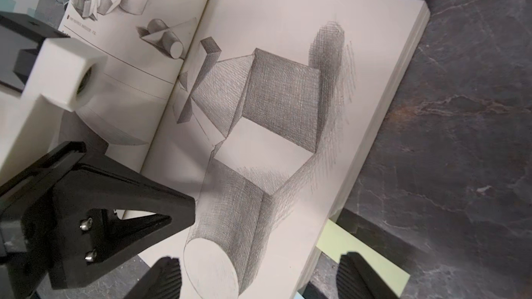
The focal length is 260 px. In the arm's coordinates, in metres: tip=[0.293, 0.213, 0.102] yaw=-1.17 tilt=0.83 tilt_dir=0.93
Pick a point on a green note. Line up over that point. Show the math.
Green note: at (350, 237)
Where the gripper would land: (322, 242)
Offset right in the picture: about 0.018 m
Offset up in the picture: about 0.003 m
Picture right, in the arm's axes = (cos(yaw), sin(yaw)) = (cos(-1.17), sin(-1.17)) = (0.390, -0.921)
Picture up, in the arm's axes = (-sin(yaw), cos(yaw)) = (0.921, 0.390)
Move = offset right * picture right + offset up * picture up = 0.018 * (0.390, -0.921) + 0.003 * (0.921, 0.390) = (0.010, -0.015) m
New position = tip + move = (0.293, 0.213) + (0.010, -0.015) = (0.303, 0.198) m
Distance to move = sqrt(0.010^2 + (-0.015)^2) = 0.018 m
Already lined up (within 0.02 m)? 0.018 < 0.02, so yes
